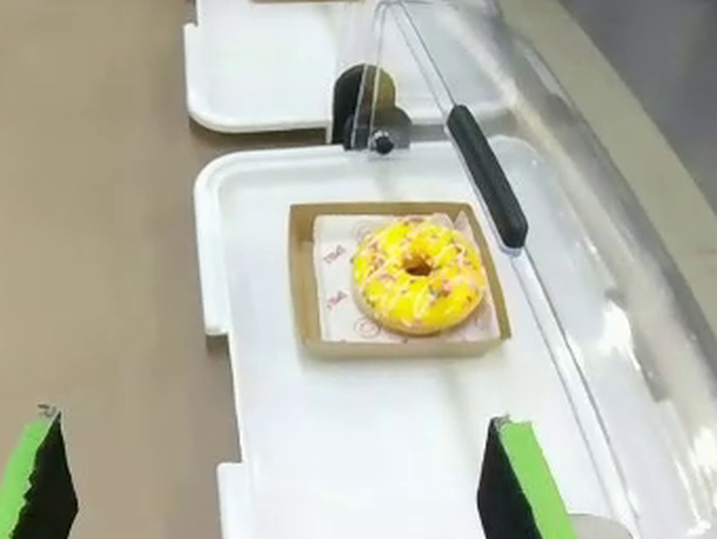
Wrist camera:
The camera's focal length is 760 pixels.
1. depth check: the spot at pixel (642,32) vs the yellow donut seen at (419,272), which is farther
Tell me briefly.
Farther: the spot at pixel (642,32)
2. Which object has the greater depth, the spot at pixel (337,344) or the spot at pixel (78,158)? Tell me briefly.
The spot at pixel (78,158) is further.
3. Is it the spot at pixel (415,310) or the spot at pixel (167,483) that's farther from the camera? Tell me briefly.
The spot at pixel (415,310) is further.
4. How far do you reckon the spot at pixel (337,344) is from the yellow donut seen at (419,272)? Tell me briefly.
They're about 8.9 cm apart.
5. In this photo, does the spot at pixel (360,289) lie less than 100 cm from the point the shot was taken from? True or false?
True
